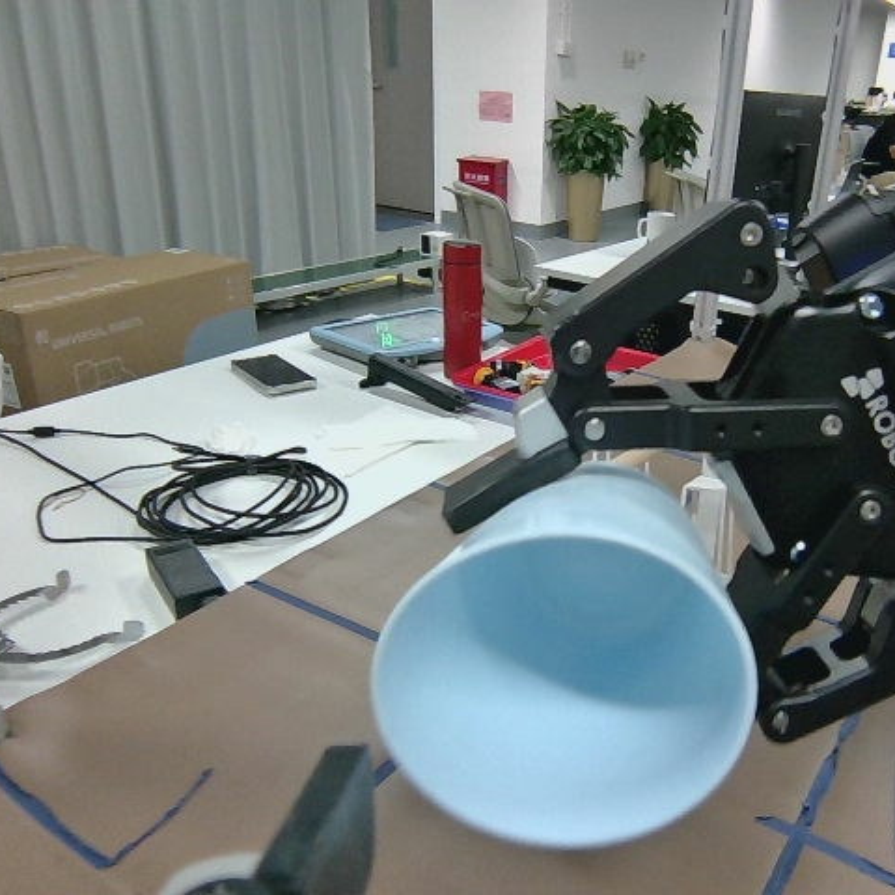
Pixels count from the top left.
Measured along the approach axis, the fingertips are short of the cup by 5.9 cm.
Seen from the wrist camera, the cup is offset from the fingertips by 1.6 cm to the left.
